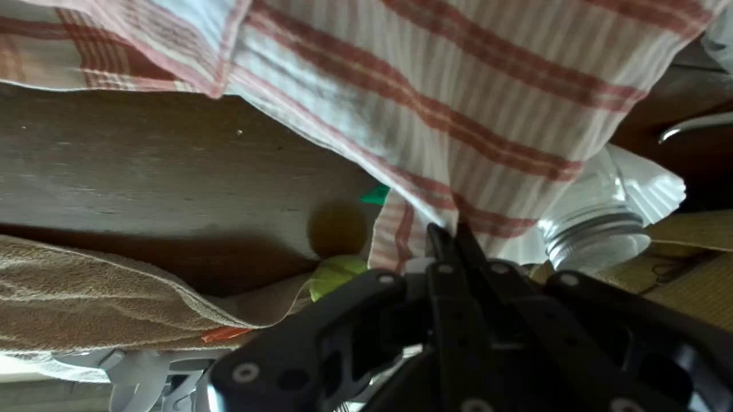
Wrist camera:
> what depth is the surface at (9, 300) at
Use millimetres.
378 millimetres
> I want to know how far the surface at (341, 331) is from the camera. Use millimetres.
101 millimetres
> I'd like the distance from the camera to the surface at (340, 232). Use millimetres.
379 millimetres
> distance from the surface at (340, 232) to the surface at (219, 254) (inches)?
4.5 inches
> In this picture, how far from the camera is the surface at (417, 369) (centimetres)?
8.9 centimetres
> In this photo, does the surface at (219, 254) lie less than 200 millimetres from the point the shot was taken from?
nope
